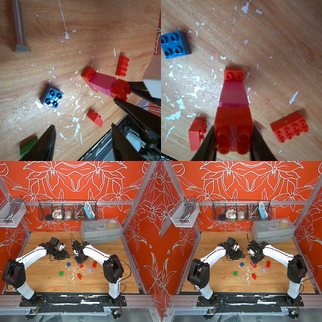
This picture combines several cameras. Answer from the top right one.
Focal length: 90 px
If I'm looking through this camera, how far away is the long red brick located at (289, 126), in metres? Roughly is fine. 0.18 metres
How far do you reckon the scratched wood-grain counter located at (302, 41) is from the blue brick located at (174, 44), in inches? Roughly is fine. 8 inches
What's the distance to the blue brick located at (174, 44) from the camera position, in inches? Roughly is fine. 5 inches
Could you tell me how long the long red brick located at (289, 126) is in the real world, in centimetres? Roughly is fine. 6 centimetres
